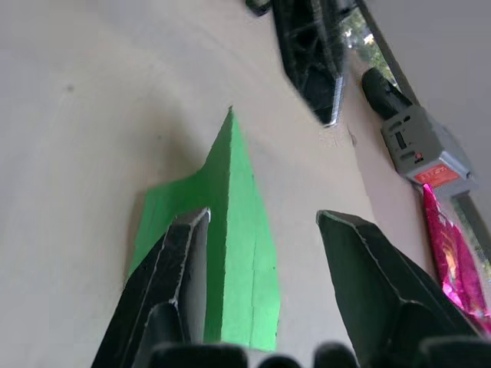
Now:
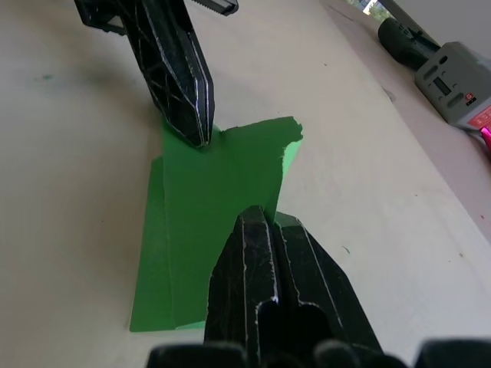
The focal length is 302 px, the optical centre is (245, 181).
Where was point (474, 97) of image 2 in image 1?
[422, 158]
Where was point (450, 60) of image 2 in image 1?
[411, 121]
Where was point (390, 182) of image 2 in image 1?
hidden
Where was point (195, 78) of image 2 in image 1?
moved
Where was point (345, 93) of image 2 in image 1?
[314, 132]
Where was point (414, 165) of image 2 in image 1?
[354, 206]
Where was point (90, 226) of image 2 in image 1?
[86, 209]
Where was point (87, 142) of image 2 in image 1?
[93, 141]
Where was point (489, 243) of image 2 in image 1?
hidden
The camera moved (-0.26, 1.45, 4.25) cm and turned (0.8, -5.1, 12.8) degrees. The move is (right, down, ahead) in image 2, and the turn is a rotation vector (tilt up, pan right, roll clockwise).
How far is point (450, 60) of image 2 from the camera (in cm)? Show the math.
Same point in image 1: (411, 121)
Lens distortion: small
Without the rotation = (411, 121) rotated by (-0.8, 5.1, -12.8) degrees = (429, 82)
Disparity in y = 82 - 60 = 22 px
Pixels from centre = 82 - 181 = -99 px
Depth = (focal length * move down - pixels from centre * move ahead) / disparity = (302 * 1.45 - (-99) * 4.25) / 22 = (437.9 - (-420.75)) / 22 = 858.65 / 22 = 39.0 cm
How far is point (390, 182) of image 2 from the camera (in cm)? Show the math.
Same point in image 1: hidden, so can't triangulate
Depth ~ 22.2 cm
